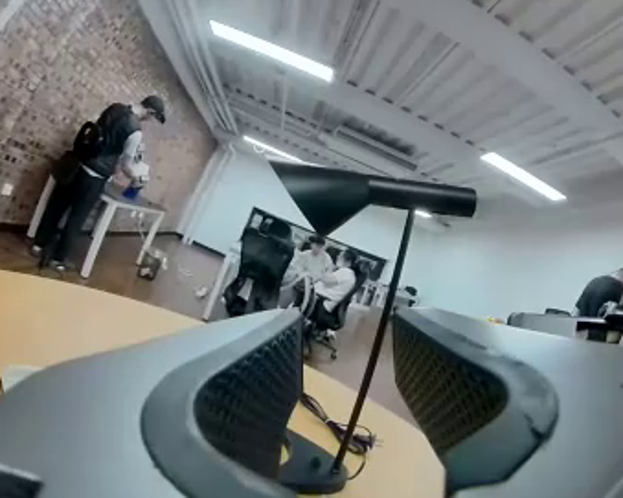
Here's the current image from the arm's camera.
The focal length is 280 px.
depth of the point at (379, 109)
111.6 inches
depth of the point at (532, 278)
124.8 inches
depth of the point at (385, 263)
183.4 inches
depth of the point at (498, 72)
67.5 inches
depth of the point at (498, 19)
48.7 inches
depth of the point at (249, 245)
85.8 inches
